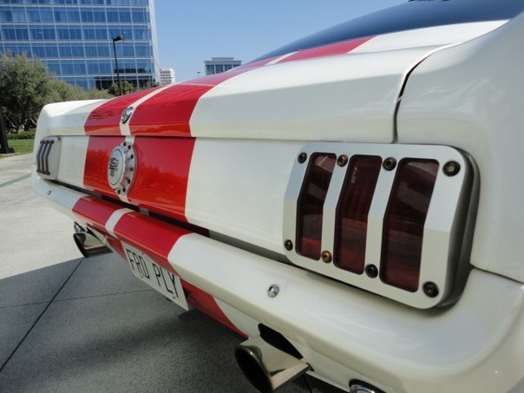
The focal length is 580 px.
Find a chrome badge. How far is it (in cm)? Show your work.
Position in the image: (121, 167)
Opposite edges: (119, 194), (124, 141)
Apparent size = sqrt((124 - 119)^2 + (194 - 141)^2) = 53 px
Real size: about 12.4 cm
Distance from the camera = focal length * real size / apparent size = 580 * 12.4 / 53 = 135.7 cm
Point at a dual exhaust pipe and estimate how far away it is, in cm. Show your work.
Position in the image: (88, 242)
Opposite edges: (75, 231), (106, 253)
Apparent size = sqrt((106 - 75)^2 + (253 - 231)^2) = 38 px
Real size: about 11.7 cm
Distance from the camera = focal length * real size / apparent size = 580 * 11.7 / 38 = 178.6 cm
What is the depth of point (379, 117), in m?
0.855
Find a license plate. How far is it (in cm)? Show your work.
Position in the image: (155, 276)
Opposite edges: (122, 245), (188, 307)
Apparent size = sqrt((188 - 122)^2 + (307 - 245)^2) = 91 px
Real size: about 21.5 cm
Distance from the camera = focal length * real size / apparent size = 580 * 21.5 / 91 = 137.0 cm
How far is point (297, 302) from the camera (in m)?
0.930
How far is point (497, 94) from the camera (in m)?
0.761
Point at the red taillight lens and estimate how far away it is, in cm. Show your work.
Position in the image: (406, 223)
Opposite edges: (396, 285), (418, 160)
Apparent size = sqrt((418 - 396)^2 + (285 - 160)^2) = 127 px
Real size: about 18.1 cm
Distance from the camera = focal length * real size / apparent size = 580 * 18.1 / 127 = 82.7 cm
